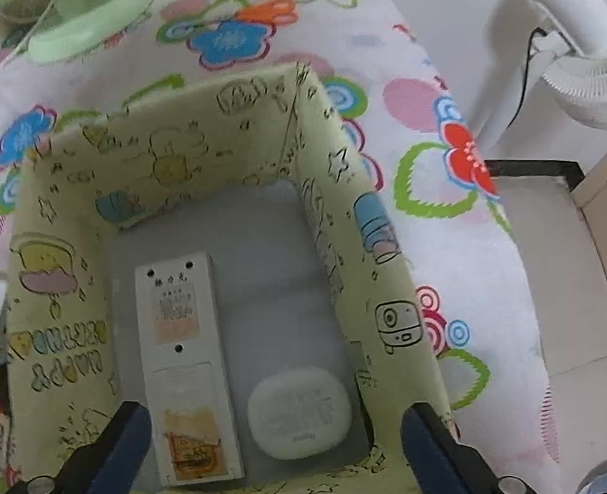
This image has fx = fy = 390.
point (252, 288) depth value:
8.7 inches
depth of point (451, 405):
7.9 inches
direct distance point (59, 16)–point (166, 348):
17.7 inches
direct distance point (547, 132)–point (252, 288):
43.4 inches
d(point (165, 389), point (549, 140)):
47.8 inches
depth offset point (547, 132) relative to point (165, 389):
29.9 inches
